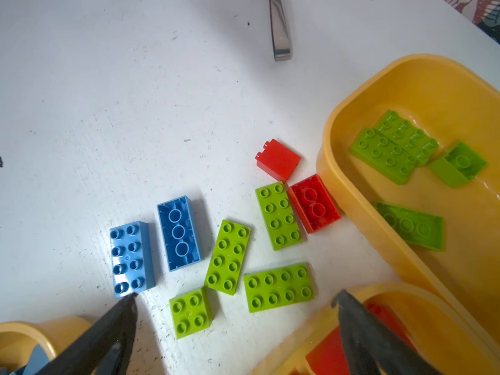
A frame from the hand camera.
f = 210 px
**Question:** An arrow drawn on the photo from the small red studded plastic brick at (309, 196) to the light blue lego at (175, 211) points which way horizontally, right or left?
**Answer:** left

**Question:** If you nudge a selection box from the light blue lego at (175, 211) to the red lego at (277, 160) on this image using arrow keys, do you press right or left?
**Answer:** right

